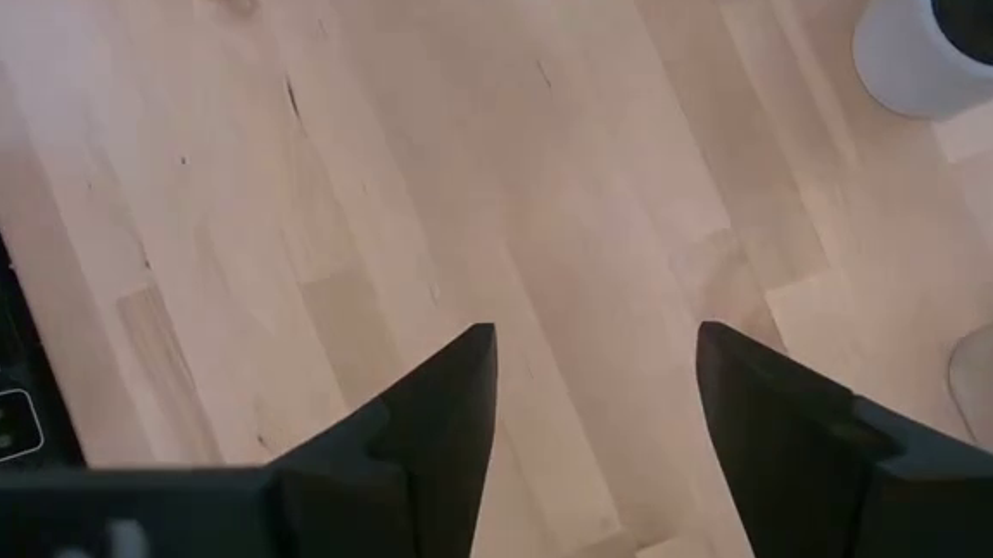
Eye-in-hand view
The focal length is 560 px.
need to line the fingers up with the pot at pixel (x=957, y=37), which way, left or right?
right
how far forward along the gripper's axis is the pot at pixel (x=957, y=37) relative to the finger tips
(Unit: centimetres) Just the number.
21.5
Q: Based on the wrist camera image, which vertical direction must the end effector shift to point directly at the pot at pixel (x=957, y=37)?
up
